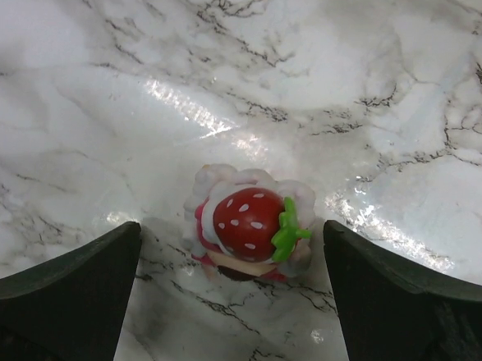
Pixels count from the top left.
The Euclidean distance from the gripper fingertips to the small pink cream-topped toy @ (250, 222) is 6.6 cm.
